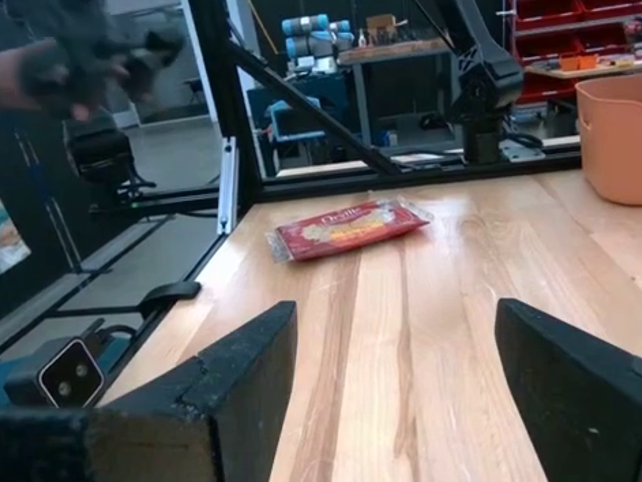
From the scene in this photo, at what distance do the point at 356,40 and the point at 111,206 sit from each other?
2.504 metres

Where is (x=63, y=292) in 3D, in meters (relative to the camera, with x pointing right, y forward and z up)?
(-1.380, 2.459, -0.279)

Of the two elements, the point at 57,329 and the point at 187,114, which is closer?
the point at 57,329

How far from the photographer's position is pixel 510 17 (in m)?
3.421

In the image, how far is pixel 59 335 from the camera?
207.7 cm

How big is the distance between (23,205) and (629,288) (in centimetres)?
275.1

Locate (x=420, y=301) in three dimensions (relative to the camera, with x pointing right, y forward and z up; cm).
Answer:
(8.5, 36.9, -5.1)

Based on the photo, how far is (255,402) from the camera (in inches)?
2.97

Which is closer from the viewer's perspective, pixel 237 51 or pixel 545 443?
pixel 545 443

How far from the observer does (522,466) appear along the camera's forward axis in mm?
218

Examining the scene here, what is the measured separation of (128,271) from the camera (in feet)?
8.554

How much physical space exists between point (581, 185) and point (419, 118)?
273.9 cm

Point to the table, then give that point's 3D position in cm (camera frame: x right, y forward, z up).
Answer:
[461,294], at (12.0, 36.9, -4.5)

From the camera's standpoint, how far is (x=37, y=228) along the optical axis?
2.475 metres

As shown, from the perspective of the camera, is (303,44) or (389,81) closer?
(303,44)

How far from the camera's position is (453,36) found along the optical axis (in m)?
0.587

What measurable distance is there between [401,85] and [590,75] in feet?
3.876

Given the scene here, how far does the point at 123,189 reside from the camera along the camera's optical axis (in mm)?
728
